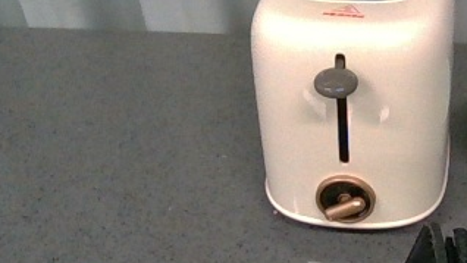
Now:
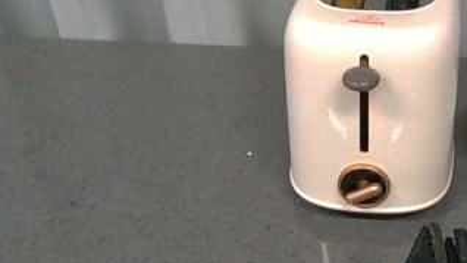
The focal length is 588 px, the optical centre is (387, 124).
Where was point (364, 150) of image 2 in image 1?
[344, 161]
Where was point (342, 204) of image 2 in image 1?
[322, 219]
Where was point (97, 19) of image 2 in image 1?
[66, 6]
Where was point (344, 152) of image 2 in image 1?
[322, 162]
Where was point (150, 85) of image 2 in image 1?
[121, 79]
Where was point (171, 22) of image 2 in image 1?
[145, 8]
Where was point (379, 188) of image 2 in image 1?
[362, 203]
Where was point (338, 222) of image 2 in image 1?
[318, 238]
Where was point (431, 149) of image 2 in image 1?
[421, 157]
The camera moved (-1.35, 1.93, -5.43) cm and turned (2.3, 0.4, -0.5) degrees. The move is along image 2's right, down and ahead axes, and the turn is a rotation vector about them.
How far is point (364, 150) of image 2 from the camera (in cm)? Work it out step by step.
Match in image 1: (344, 161)
Lens distortion: small
Without the rotation = (344, 161) rotated by (-2.3, -0.4, 0.5) degrees = (339, 184)
Disparity in y = 184 − 150 = 34 px
Pixels from centre = 184 − 124 = 60 px
Depth = (focal length × move down − pixels from centre × move ahead) ÷ disparity = (588 × 1.93 − 60 × (-5.43)) ÷ 34 = (1134.84 − (-325.8)) ÷ 34 = 1460.64 ÷ 34 = 43.0 cm
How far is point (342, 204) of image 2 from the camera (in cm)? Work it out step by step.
Match in image 1: (322, 219)
Lens distortion: small
Without the rotation = (322, 219) rotated by (-2.3, -0.4, 0.5) degrees = (316, 243)
Disparity in y = 243 − 204 = 39 px
Pixels from centre = 243 − 124 = 119 px
Depth = (focal length × move down − pixels from centre × move ahead) ÷ disparity = (588 × 1.93 − 119 × (-5.43)) ÷ 39 = (1134.84 − (-646.17)) ÷ 39 = 1781.01 ÷ 39 = 45.7 cm
